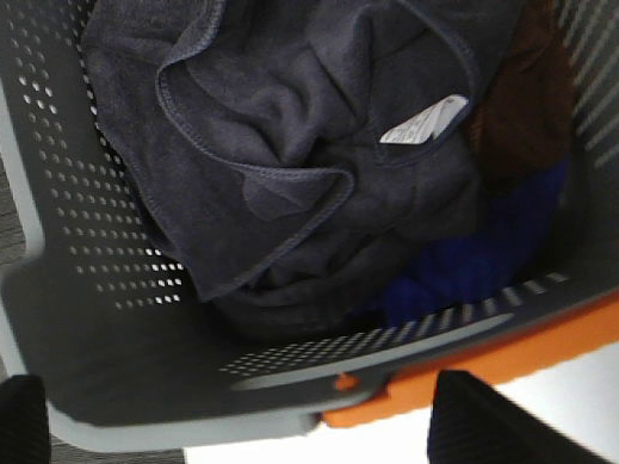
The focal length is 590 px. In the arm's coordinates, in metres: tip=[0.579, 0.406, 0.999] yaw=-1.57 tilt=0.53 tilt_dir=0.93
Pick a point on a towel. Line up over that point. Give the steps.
Towel: pixel (299, 179)
Where the gripper would land: (398, 303)
Error right in the image ≈ -0.043 m
Error up in the image ≈ 0.062 m
Image right, in the arm's axes = (cos(yaw), sin(yaw)) = (cos(-1.57), sin(-1.57)) = (0.001, -1.000)
Image up, in the arm's axes = (-sin(yaw), cos(yaw)) = (1.000, 0.001)
Move = error right × image right + error up × image up = -0.043 × (0.001, -1.000) + 0.062 × (1.000, 0.001) = (0.062, 0.043) m
Target = tip + move = (0.579, 0.406) + (0.062, 0.043) = (0.641, 0.449) m
Length of the move = √(0.062² + 0.043²) = 0.075 m
Lined up before the move (within 0.02 m)? 0.075 ≥ 0.02, so no
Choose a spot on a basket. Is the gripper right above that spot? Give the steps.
Basket: pixel (98, 395)
Where the gripper would land: (398, 303)
Error right in the image ≈ -0.106 m
Error up in the image ≈ -0.035 m
Image right, in the arm's axes = (cos(yaw), sin(yaw)) = (cos(-1.57), sin(-1.57)) = (0.001, -1.000)
Image up, in the arm's axes = (-sin(yaw), cos(yaw)) = (1.000, 0.001)
Move = error right × image right + error up × image up = -0.106 × (0.001, -1.000) + (-0.035) × (1.000, 0.001) = (-0.035, 0.106) m
Target = tip + move = (0.579, 0.406) + (-0.035, 0.106) = (0.544, 0.512) m
Length of the move = √((-0.035)² + 0.106²) = 0.112 m
Lined up (within 0.02 m)? 0.112 ≥ 0.02, so no
